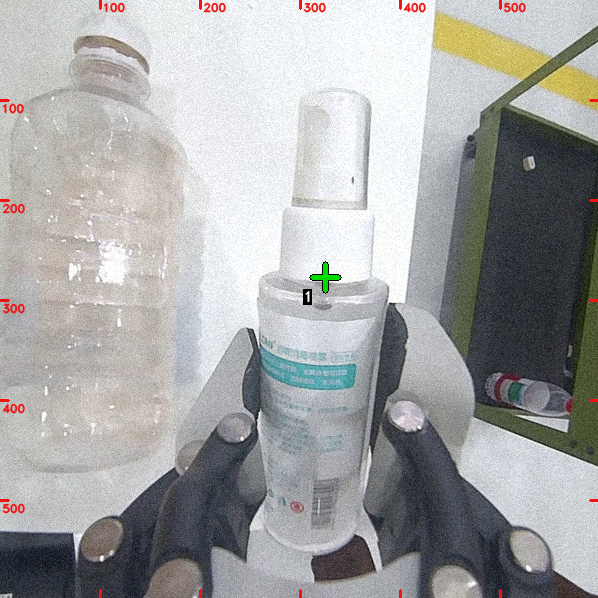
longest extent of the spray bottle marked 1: 5.4 inches
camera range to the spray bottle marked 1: 3.9 inches
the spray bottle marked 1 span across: 1.4 inches
